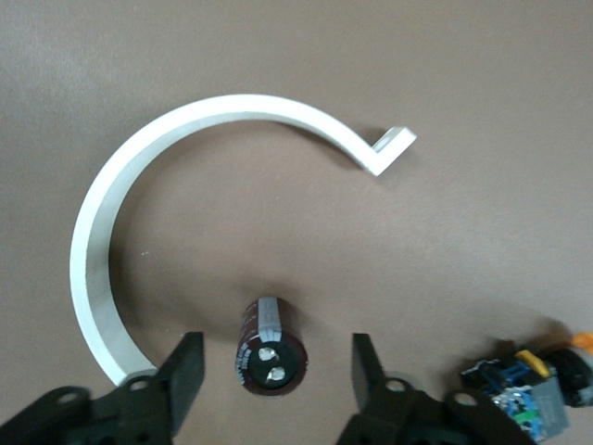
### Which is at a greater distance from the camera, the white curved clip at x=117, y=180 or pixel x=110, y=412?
the white curved clip at x=117, y=180

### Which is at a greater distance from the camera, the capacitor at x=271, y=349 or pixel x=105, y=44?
pixel x=105, y=44

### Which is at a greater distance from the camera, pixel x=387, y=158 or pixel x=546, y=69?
pixel x=546, y=69

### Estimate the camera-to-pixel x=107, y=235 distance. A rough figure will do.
0.17 m

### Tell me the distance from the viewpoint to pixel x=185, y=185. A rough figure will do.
0.17 m

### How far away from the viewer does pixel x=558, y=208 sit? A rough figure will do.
0.19 m

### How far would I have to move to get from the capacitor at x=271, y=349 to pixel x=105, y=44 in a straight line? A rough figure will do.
0.16 m

